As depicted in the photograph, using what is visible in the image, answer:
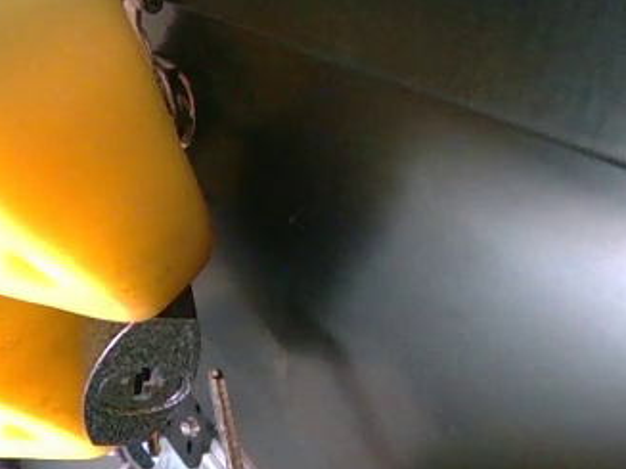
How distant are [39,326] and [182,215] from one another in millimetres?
37

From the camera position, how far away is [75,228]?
0.072 metres

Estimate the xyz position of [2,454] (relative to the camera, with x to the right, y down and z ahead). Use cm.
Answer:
(-4.6, 3.3, 10.6)

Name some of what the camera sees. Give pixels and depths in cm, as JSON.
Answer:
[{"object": "padlock", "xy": [140, 383], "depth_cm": 8.9}]

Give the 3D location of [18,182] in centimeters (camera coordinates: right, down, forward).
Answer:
(-2.7, -0.5, 6.8)

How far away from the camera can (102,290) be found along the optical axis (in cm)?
7.5

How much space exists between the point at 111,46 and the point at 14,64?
0.45 inches

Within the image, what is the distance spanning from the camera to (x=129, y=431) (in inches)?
3.82

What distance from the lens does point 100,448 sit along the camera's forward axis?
9.9 cm

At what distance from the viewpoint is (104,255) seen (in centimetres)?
7.4

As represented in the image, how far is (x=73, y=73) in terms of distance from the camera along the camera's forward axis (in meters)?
0.074

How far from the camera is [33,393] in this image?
9.8cm

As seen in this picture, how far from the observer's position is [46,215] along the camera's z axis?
0.070 m
